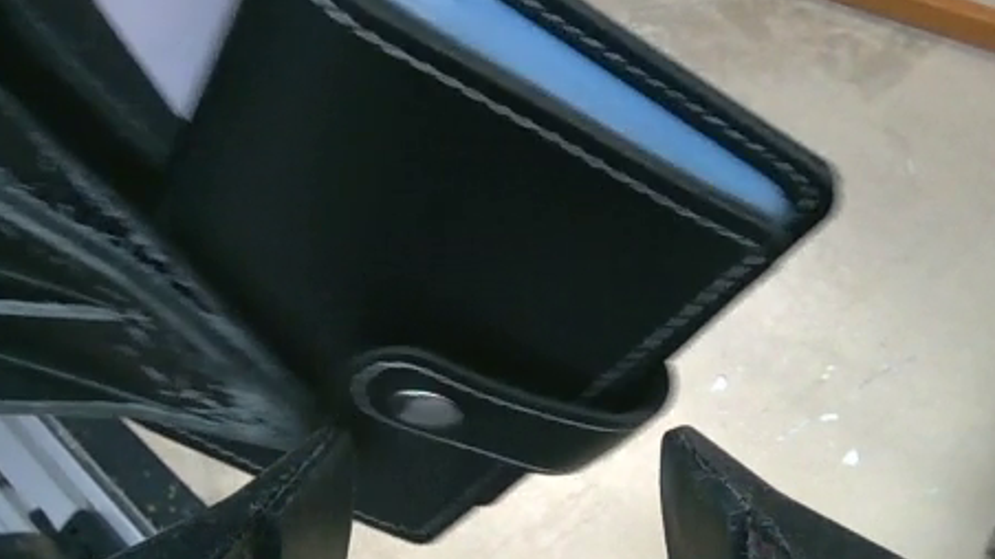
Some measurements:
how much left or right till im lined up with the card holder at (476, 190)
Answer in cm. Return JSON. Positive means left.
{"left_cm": 0.3}
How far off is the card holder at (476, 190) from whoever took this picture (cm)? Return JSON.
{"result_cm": 10.3}
